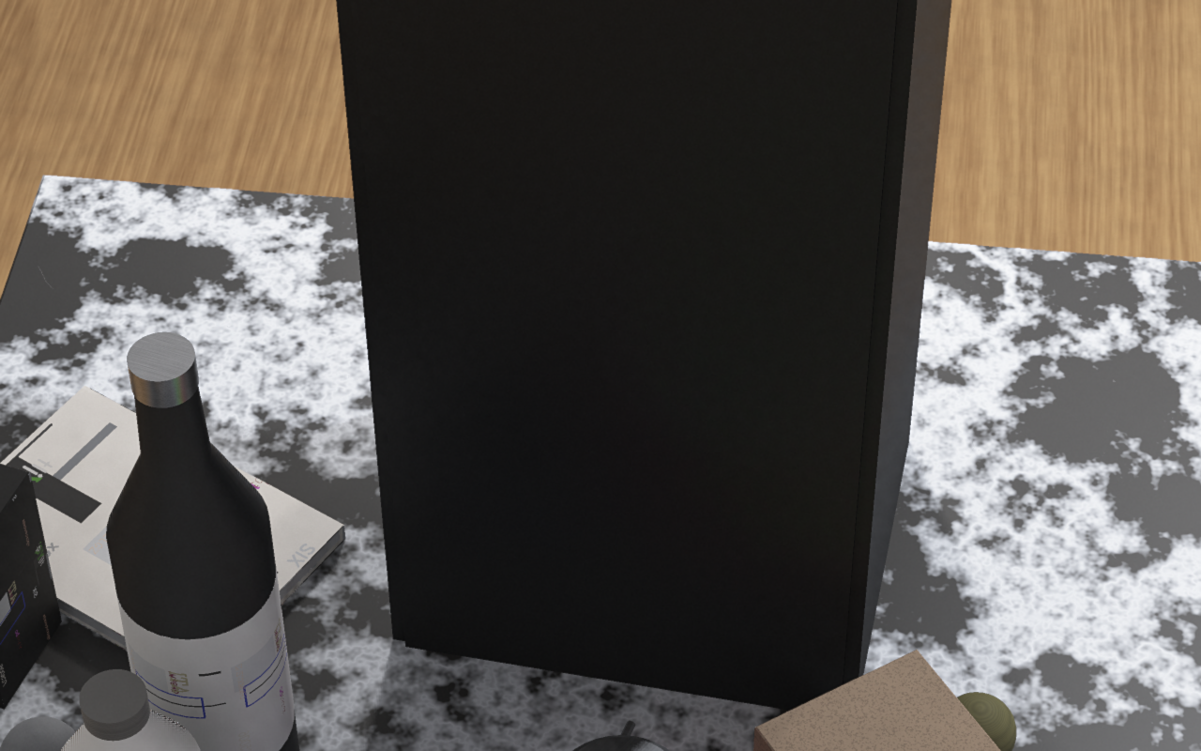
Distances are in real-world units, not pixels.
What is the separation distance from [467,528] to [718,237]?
257 millimetres

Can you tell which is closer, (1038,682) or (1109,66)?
(1038,682)

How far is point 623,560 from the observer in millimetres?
1554

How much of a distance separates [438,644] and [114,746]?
0.904 ft

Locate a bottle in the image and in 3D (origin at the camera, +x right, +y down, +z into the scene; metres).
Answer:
(197,569), at (-0.184, 0.088, 1.427)

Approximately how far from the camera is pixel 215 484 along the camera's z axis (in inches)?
55.87

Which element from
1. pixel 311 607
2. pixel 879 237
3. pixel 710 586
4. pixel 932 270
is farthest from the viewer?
pixel 932 270

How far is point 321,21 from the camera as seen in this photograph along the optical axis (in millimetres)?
3185

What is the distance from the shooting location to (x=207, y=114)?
10.135 feet

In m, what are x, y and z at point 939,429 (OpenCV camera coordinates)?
(0.189, 0.030, 1.745)

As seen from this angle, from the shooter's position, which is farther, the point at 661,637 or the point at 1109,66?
the point at 1109,66

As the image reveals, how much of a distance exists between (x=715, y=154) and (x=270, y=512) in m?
0.45

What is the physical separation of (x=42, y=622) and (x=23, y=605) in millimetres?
31

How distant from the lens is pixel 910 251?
147.8cm

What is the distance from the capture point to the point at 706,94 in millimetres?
1319

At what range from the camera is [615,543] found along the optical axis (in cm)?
154.5

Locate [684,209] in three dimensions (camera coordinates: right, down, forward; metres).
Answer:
(0.037, -0.072, 1.370)

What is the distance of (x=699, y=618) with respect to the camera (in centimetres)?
157.4
